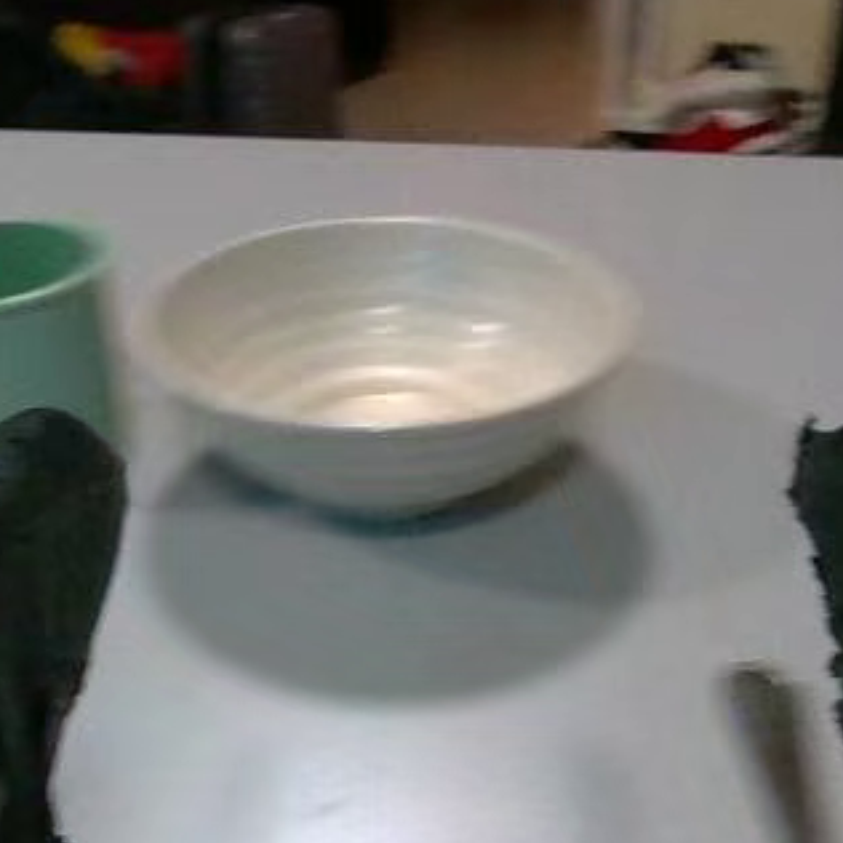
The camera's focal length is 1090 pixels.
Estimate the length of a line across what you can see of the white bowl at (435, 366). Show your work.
Physical span ≈ 13.2 cm
Edge pixels: (150, 366), (614, 366)
Span in pixels = 614 - 150 = 464 px
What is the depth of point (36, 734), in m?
0.080
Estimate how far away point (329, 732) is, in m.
0.270
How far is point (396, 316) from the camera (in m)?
0.409
